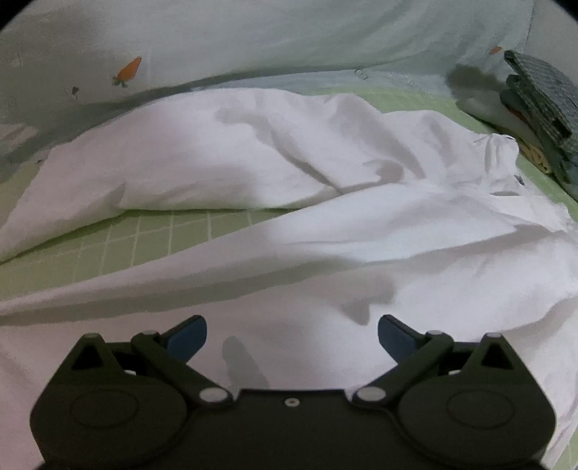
Comparing how far the surface at <238, 171> and the pale sheet at pixel <252, 32> are from the camera, the farther is the pale sheet at pixel <252, 32>.
The range from the camera to the surface at <399, 112> is 35.1 centimetres.
From the camera's viewpoint, the farther of the surface at <269, 302> and the surface at <240, 136> is the surface at <240, 136>.
The Euclidean distance from the pale sheet at pixel <252, 32> to the surface at <367, 299> measures 41.5 centimetres.
The distance of the surface at <383, 79> from the surface at <238, 171> is about 40.9 centimetres.
From the lens, the surface at <367, 299> is about 17.2 centimetres away.
